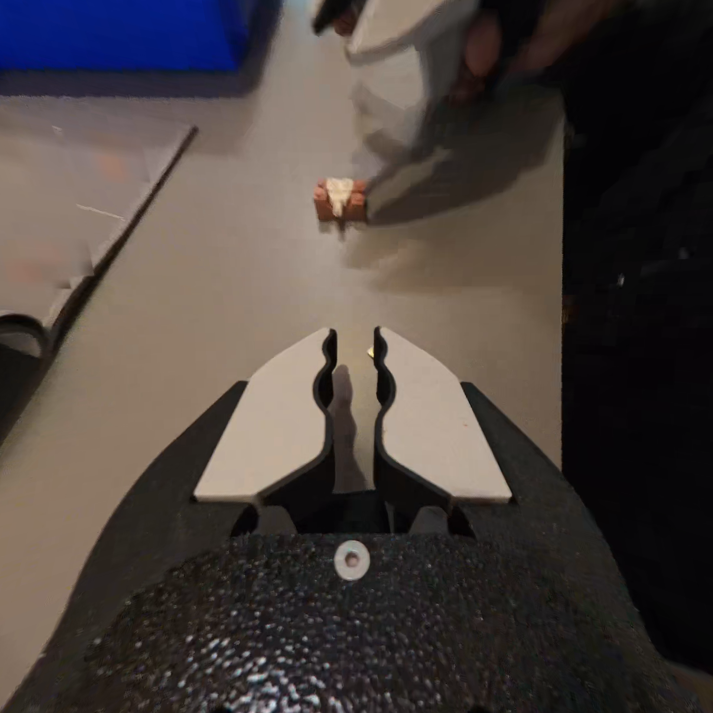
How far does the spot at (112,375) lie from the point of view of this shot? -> It's about 17.7 cm away.
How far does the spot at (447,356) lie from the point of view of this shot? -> It's about 17.1 cm away.
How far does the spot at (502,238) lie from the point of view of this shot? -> It's about 19.2 cm away.
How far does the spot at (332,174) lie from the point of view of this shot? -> It's about 21.4 cm away.
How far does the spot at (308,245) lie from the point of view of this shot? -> It's about 19.8 cm away.
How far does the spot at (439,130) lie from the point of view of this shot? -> It's about 22.2 cm away.
